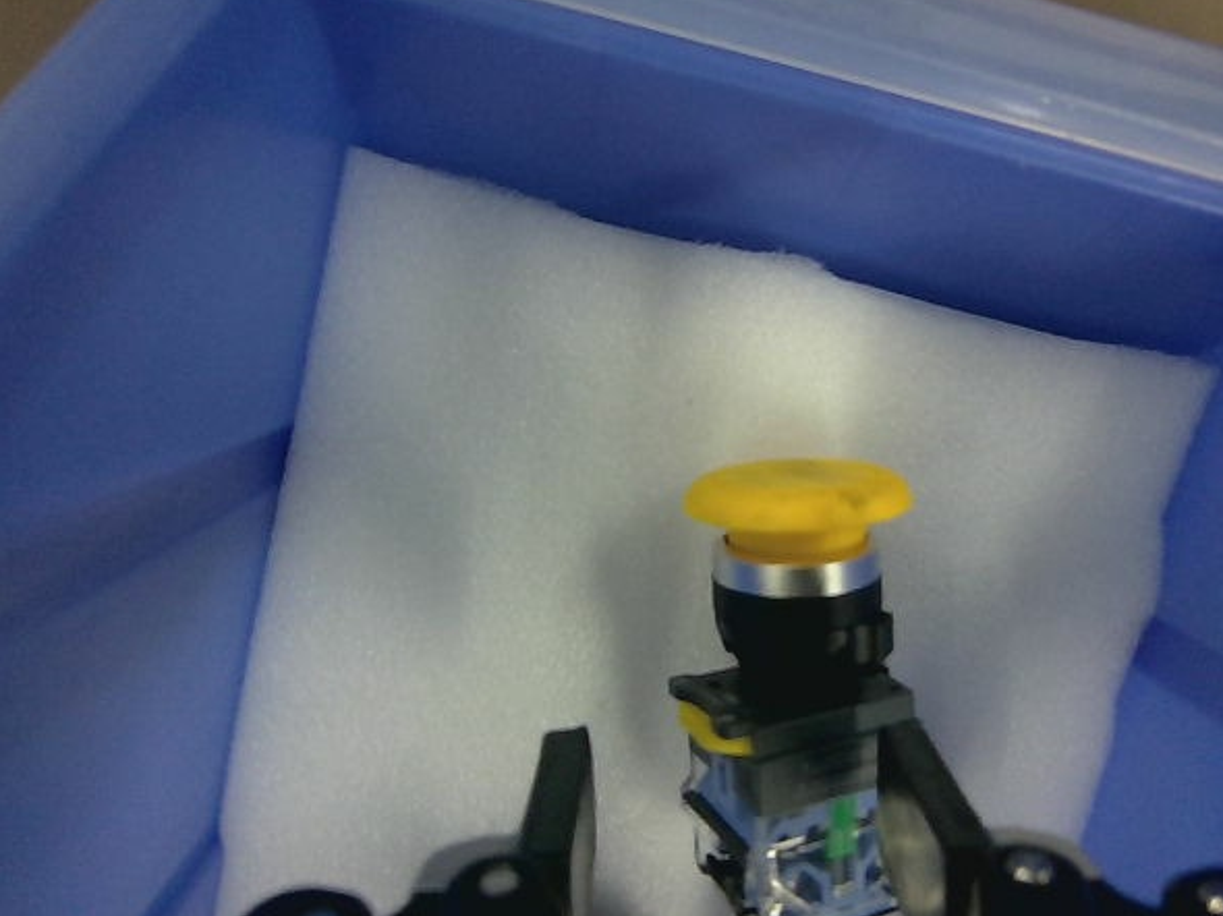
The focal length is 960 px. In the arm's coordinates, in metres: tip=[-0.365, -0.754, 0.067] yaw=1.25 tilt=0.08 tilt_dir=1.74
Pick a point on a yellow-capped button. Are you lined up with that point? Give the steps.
Yellow-capped button: at (780, 508)
Where the gripper would land: (734, 782)
Gap right in the picture ≈ 0.009 m
Gap up in the picture ≈ 0.045 m
Picture right, in the arm's axes = (cos(yaw), sin(yaw)) = (cos(1.25), sin(1.25)) = (0.315, 0.949)
Picture up, in the arm's axes = (-sin(yaw), cos(yaw)) = (-0.949, 0.315)
Move = gap right * picture right + gap up * picture up = 0.009 * (0.315, 0.949) + 0.045 * (-0.949, 0.315) = (-0.040, 0.023) m
Goal = tip + move = (-0.365, -0.754) + (-0.040, 0.023) = (-0.405, -0.731) m
Length of the move = sqrt((-0.040)^2 + 0.023^2) = 0.046 m
Lined up (within 0.02 m)? 0.046 >= 0.02, so no
